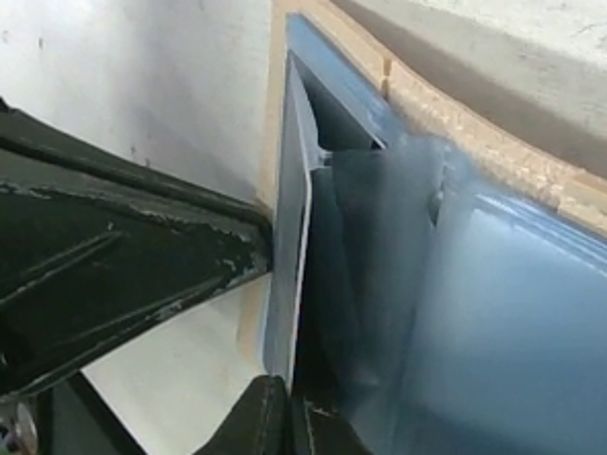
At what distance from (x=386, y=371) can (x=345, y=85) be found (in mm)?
56

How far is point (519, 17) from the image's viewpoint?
13.4 centimetres

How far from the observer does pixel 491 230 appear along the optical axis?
12.6 cm

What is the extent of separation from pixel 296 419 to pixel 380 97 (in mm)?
63

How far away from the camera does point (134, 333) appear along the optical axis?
19.8 centimetres

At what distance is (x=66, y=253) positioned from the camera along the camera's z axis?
0.191 m

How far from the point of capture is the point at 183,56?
235 mm

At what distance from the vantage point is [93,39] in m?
0.291

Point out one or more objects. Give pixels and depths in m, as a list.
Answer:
- card [302, 216]: 0.161 m

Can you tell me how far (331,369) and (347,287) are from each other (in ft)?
0.056

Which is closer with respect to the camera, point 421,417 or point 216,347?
point 421,417

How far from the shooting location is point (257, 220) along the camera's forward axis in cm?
19.7

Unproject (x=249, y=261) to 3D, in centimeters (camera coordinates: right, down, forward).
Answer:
(-1.3, 0.8, 19.2)

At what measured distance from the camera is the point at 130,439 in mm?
340

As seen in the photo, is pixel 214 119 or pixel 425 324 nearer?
pixel 425 324

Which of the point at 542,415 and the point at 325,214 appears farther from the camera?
the point at 325,214

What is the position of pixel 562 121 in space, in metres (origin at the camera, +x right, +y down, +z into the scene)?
(0.041, -0.016, 0.129)

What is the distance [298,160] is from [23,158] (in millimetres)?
69
